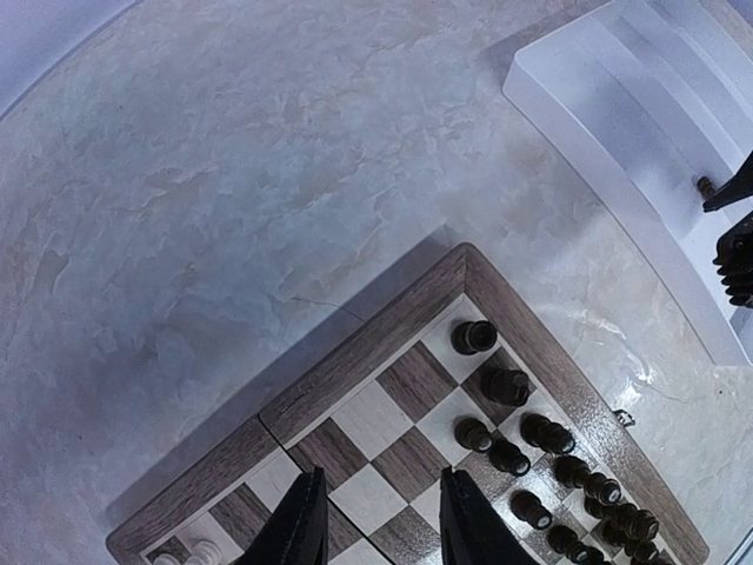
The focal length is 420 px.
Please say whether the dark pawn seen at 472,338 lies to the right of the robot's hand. Yes.
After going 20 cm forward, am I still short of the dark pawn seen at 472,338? No.
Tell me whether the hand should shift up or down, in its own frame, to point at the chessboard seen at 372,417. down
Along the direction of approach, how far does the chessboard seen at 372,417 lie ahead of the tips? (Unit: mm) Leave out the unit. 87
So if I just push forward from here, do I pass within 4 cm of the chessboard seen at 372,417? No.
